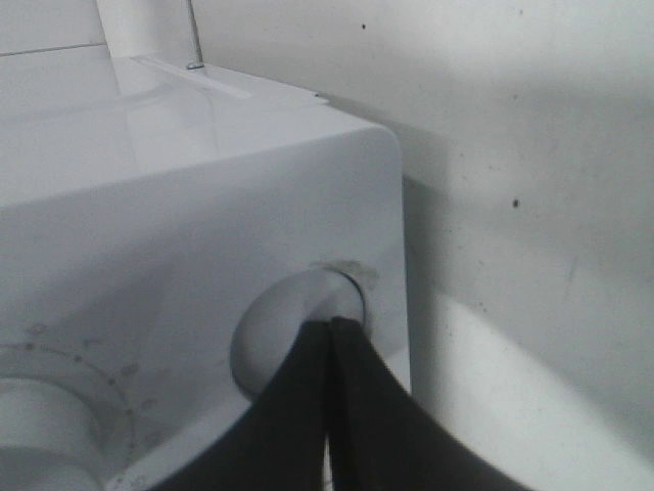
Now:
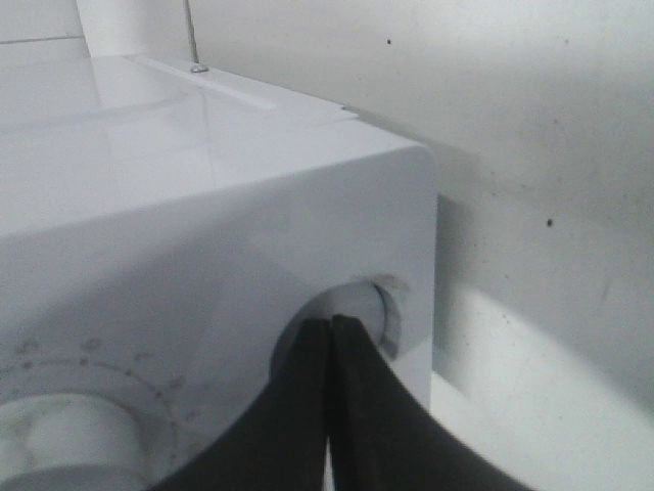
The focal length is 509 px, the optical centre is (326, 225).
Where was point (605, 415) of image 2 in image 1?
[579, 405]
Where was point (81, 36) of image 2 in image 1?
[103, 43]
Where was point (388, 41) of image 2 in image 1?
[363, 26]
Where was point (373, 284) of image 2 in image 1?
[336, 271]
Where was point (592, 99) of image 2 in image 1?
[547, 71]
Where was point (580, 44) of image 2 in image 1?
[533, 13]
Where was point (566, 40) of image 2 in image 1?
[520, 10]
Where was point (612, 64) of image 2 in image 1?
[564, 32]
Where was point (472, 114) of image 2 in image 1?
[440, 95]
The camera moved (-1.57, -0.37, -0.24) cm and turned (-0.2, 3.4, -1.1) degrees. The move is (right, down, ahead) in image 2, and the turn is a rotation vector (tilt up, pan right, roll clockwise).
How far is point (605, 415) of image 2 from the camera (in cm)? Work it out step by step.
Match in image 1: (579, 405)
Lens distortion: small
Without the rotation = (579, 405) rotated by (0.2, -3.4, 1.1) degrees = (539, 403)
Parallax in x = 539 - 605 = -66 px
Pixels from centre = 539 - 326 = 213 px
Depth = (focal length * move right - pixels from centre * move ahead) / parallax = (509 * (-1.57) - 213 * (-0.24)) / (-66) = (-799.13 - (-51.12)) / (-66) = -748.01 / (-66) = 11.3 cm
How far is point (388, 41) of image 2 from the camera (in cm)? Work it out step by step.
Match in image 1: (363, 26)
Lens distortion: small
Without the rotation = (363, 26) rotated by (0.2, -3.4, 1.1) degrees = (337, 25)
Parallax in x = 337 - 388 = -51 px
Pixels from centre = 337 - 326 = 11 px
Depth = (focal length * move right - pixels from centre * move ahead) / parallax = (509 * (-1.57) - 11 * (-0.24)) / (-51) = (-799.13 - (-2.64)) / (-51) = -796.49 / (-51) = 15.6 cm
